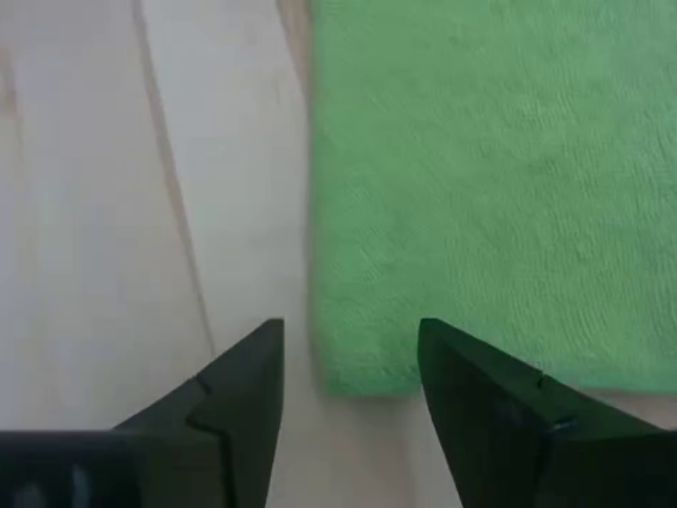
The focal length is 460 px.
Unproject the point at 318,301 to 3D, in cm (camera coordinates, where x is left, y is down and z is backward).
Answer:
(0.6, 1.3, -13.1)

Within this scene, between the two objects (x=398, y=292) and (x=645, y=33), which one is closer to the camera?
(x=398, y=292)

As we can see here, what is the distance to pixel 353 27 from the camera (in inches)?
6.03

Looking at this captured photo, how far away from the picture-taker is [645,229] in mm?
145

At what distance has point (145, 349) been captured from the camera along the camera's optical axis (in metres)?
0.123

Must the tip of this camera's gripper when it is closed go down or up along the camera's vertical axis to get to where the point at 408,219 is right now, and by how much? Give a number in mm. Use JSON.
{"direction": "up", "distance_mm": 29}

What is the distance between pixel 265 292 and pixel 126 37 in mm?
97

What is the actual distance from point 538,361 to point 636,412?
0.031 m

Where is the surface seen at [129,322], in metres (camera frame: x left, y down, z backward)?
(0.059, 0.019, -0.124)

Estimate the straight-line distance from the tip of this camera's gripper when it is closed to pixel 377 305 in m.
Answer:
0.024

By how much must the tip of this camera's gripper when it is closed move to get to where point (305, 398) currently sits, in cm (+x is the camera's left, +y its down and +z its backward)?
(1.2, 2.0, -1.5)

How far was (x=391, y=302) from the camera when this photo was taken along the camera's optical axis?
13.2cm

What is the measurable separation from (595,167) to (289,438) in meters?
0.124

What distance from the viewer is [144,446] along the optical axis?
1.37 inches

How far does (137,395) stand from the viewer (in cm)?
12.0

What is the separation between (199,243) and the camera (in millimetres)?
131

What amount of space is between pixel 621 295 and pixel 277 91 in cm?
12.1

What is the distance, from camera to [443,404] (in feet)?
0.305

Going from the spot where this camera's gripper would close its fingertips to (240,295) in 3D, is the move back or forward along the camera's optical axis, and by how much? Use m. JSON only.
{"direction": "forward", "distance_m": 0.020}

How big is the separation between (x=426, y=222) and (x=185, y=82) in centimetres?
8.8

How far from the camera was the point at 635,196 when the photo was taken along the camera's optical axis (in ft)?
0.484

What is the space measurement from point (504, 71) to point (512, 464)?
0.128 metres

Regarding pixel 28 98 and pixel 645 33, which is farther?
pixel 645 33

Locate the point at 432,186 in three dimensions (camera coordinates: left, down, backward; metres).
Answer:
(-0.028, -0.020, -0.142)
